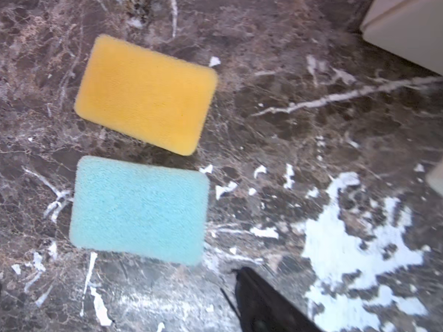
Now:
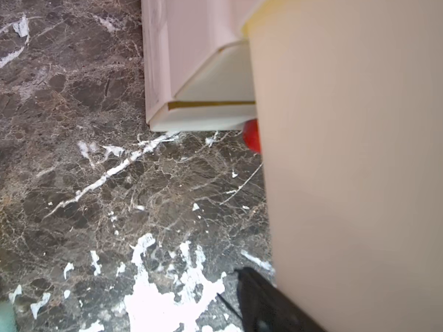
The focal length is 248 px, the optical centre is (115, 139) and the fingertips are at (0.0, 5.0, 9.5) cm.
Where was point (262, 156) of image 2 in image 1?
out of view
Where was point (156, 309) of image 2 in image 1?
[336, 245]
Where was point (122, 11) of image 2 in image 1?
out of view
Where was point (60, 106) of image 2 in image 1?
[299, 13]
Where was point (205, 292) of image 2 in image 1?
[397, 255]
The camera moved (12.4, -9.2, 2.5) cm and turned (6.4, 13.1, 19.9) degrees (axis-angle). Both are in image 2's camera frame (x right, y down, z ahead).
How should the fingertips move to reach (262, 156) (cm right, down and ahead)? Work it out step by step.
In image 1: out of view, so can't triangulate
Depth by eye ≈ 9.2 cm
Right of the camera = (x - centre x) * depth / focal length = (262 - 115) * 9.2 / 248 = 5.5 cm
Down from the camera = (y - centre y) * depth / focal length = (156 - 139) * 9.2 / 248 = 0.6 cm
Offset = (right, down, depth) - fingertips = (5.5, 0.6, 9.2) - (0.0, 5.0, 9.5) = (5.5, -4.4, -0.3) cm
Between the fingers? no
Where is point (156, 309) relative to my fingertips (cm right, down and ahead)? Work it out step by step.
In image 1: (336, 245)
Lens distortion: small
With the camera's turn undone = (336, 245) rotated by (-6.4, -13.1, -19.9) degrees = (279, 194)
Disparity in x = 279 - 156 = 123 px
Pixels from centre = 279 - 115 = 164 px
Depth = (focal length * move right - pixels from centre * move ahead) / disparity = (248 * 12.4 - 164 * 2.5) / 123 = (3075.2 - 410) / 123 = 2665.2 / 123 = 21.7 cm
Right of the camera ≈ 3.5 cm
Down from the camera ≈ 14.0 cm
Offset = (right, down, depth) - fingertips = (3.5, 14.0, 21.7) - (0.0, 5.0, 9.5) = (3.5, 9.0, 12.2) cm
Between the fingers? no
